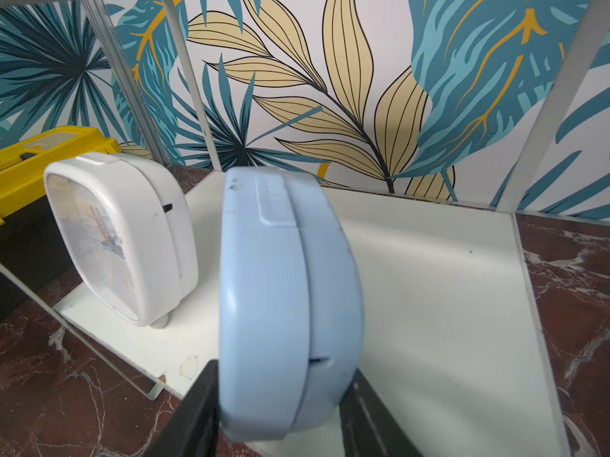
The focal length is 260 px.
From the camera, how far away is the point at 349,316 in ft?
0.235

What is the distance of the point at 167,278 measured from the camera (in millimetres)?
134

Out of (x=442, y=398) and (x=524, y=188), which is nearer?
(x=442, y=398)

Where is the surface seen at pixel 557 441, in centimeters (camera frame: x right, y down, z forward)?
(9.8, 7.8, 11.4)

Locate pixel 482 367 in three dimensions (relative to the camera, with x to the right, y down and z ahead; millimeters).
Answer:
(84, 62, 134)

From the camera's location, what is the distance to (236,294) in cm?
6.3

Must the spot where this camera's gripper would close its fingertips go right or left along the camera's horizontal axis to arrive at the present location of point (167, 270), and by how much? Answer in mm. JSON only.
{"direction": "left", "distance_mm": 65}

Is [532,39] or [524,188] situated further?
[532,39]

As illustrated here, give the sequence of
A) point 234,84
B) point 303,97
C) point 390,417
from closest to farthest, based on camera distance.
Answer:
point 390,417
point 303,97
point 234,84

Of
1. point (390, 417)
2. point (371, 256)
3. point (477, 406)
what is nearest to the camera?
point (390, 417)

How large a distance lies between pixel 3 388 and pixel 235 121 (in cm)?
57.1

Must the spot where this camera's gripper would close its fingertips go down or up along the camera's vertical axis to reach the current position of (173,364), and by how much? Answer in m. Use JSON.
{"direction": "down", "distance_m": 0.023}

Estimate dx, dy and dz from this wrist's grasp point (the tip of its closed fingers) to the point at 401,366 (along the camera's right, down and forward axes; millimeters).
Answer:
(57, 15, 41)

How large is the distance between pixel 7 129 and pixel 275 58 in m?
0.540

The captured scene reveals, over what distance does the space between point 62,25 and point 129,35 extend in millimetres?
126

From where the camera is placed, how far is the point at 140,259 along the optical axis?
0.118 m

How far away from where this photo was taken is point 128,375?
295 millimetres

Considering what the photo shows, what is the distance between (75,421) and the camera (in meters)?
0.262

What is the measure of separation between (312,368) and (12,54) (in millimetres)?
753

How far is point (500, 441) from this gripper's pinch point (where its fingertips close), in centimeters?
9.4

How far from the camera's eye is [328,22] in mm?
426

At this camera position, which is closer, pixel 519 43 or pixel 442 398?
pixel 442 398

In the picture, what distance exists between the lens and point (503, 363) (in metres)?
0.135

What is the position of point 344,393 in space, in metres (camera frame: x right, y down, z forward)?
(0.012, 0.050, 0.086)

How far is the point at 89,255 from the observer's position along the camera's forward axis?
168mm

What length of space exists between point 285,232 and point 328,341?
30 mm

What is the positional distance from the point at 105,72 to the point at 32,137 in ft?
0.751
